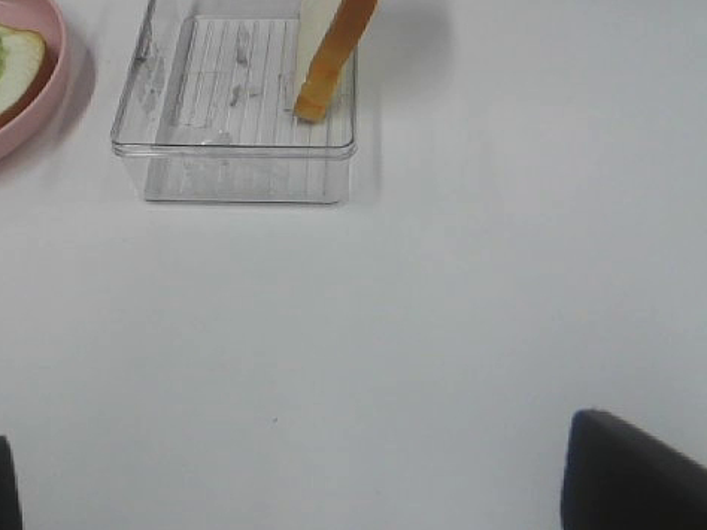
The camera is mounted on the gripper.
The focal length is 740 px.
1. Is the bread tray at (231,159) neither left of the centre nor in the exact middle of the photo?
no
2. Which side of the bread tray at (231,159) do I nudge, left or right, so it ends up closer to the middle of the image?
left
